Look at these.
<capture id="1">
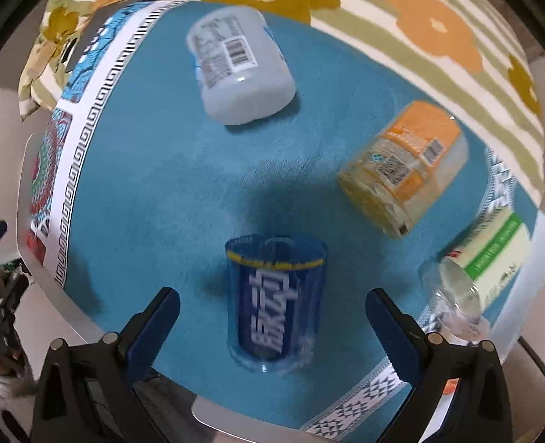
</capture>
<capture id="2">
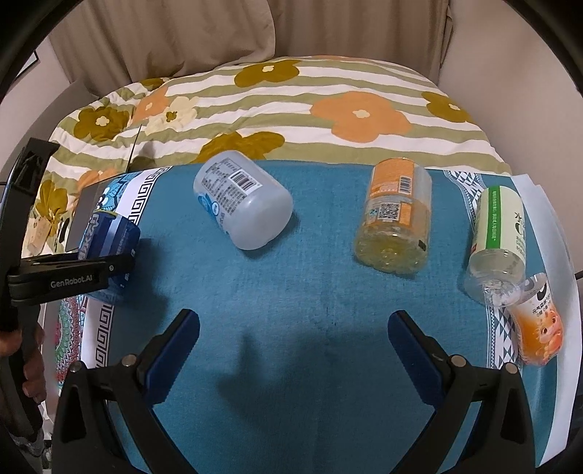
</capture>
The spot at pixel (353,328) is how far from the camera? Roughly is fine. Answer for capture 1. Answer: 7 in.
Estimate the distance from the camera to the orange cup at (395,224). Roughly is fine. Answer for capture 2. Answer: 5 in.
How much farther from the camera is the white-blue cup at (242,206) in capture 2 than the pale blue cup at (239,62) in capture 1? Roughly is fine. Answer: 2 in.
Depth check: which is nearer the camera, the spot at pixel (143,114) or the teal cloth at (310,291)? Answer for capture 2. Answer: The teal cloth at (310,291).
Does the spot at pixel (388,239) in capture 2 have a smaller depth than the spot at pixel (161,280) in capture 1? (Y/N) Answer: Y.
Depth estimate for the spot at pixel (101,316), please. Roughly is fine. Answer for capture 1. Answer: 8 in.
